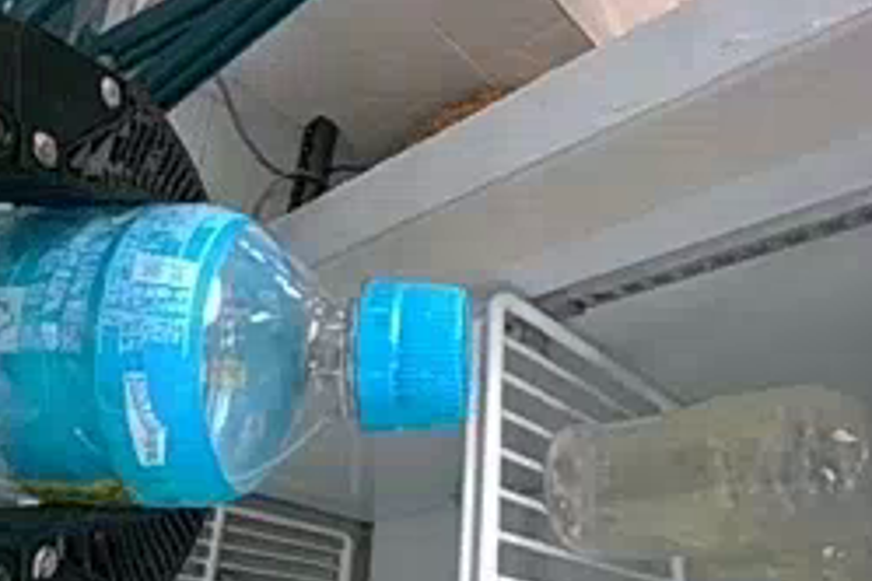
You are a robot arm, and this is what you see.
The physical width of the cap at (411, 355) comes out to 2.3 centimeters.
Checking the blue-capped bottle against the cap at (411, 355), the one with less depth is the blue-capped bottle.
